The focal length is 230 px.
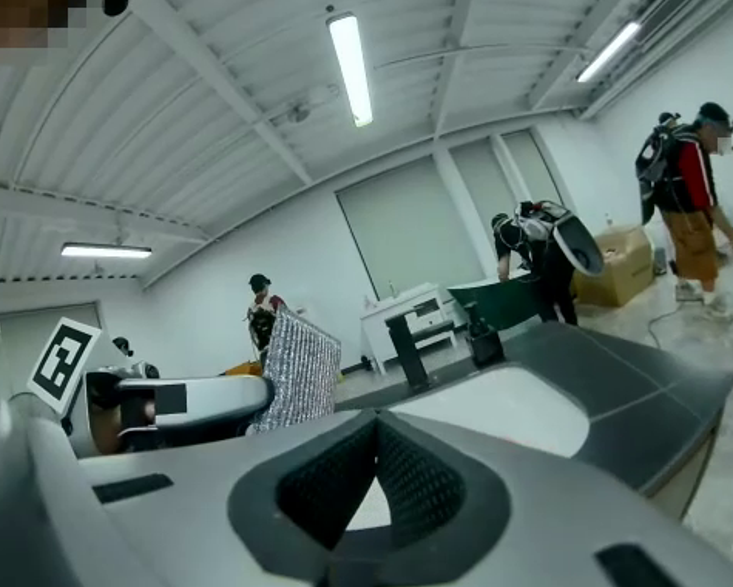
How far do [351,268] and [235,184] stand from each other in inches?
74.41

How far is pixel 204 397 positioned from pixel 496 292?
2.711 metres

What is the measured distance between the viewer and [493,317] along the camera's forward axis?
2448 millimetres

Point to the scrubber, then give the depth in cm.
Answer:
(292, 368), 16.9 cm

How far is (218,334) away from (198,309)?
573 mm

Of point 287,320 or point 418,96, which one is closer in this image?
point 287,320

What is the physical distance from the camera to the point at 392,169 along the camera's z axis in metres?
3.212

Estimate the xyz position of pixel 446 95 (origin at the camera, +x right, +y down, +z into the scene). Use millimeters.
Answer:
(857, -2186, 2040)

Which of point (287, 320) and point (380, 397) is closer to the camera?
point (287, 320)

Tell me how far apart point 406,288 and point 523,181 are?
2.337 meters

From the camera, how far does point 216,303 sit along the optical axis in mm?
3435

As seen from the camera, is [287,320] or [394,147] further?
[394,147]

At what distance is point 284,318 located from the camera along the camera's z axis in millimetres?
175

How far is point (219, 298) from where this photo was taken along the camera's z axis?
3.429 m

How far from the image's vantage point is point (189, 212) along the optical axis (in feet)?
8.713

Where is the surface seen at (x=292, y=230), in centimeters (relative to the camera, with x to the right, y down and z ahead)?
(-109.3, -92.5, 331.7)

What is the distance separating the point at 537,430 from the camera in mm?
256

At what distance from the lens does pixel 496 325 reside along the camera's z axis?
245.3 centimetres
